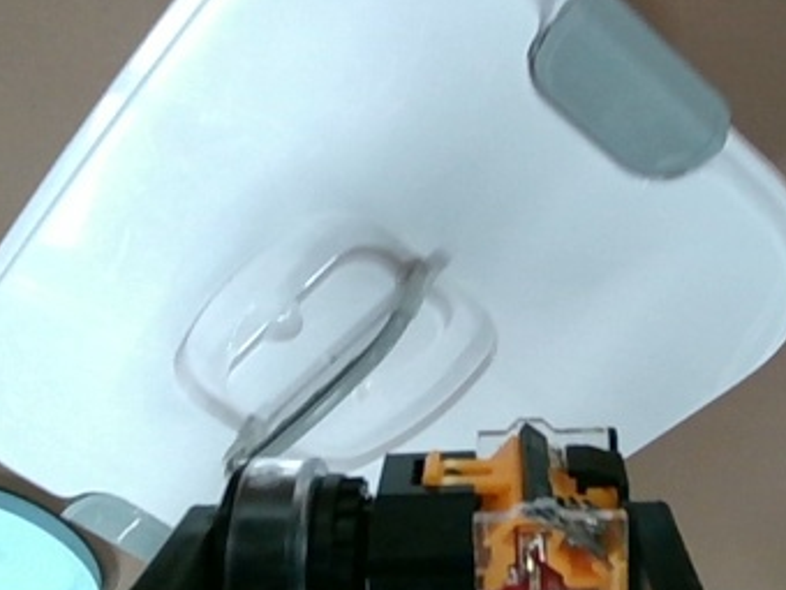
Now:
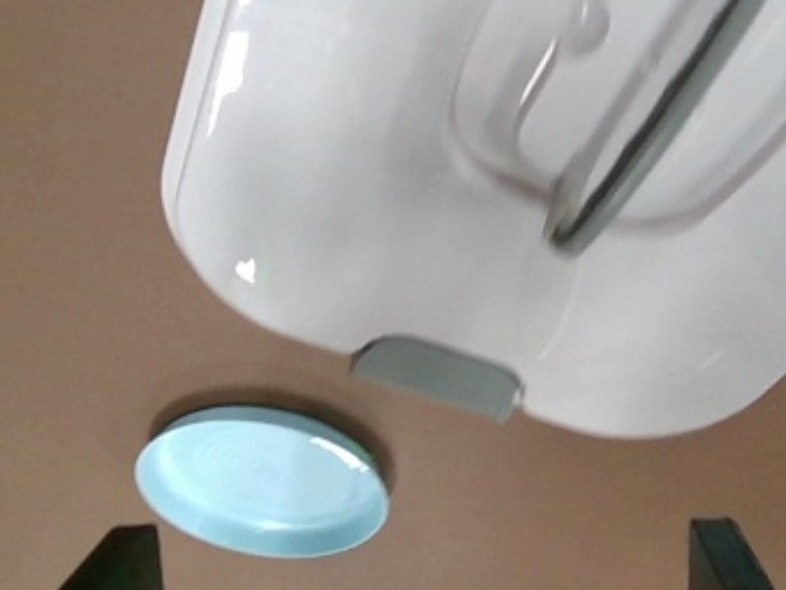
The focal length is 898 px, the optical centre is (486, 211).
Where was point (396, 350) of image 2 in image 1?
[104, 504]
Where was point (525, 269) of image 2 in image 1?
[218, 470]
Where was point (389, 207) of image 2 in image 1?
[120, 400]
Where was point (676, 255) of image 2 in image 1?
hidden
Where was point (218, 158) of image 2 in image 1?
out of view
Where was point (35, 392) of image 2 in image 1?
out of view
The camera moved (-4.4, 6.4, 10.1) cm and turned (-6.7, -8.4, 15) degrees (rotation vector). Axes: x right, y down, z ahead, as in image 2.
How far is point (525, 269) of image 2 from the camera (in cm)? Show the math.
In image 1: (218, 470)
Lens distortion: small
Corrected for the turn = (218, 470) rotated by (6.7, 8.4, -15) degrees = (418, 395)
Shift in y = 395 - 269 = 126 px
Pixels from centre = 395 - 211 = 184 px
Depth = (focal length × move down - pixels from centre × move ahead) / shift = (898 × 6.4 - 184 × 10.1) / 126 = (5747.2 - 1858.4) / 126 = 3888.8 / 126 = 30.9 cm
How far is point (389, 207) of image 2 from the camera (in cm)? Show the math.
In image 1: (120, 400)
Lens distortion: small
Corrected for the turn = (120, 400) rotated by (6.7, 8.4, -15) degrees = (314, 353)
Shift in y = 353 - 207 = 146 px
Pixels from centre = 353 - 211 = 142 px
Depth = (focal length × move down - pixels from centre × move ahead) / shift = (898 × 6.4 - 142 × 10.1) / 146 = (5747.2 - 1434.2) / 146 = 4313 / 146 = 29.5 cm
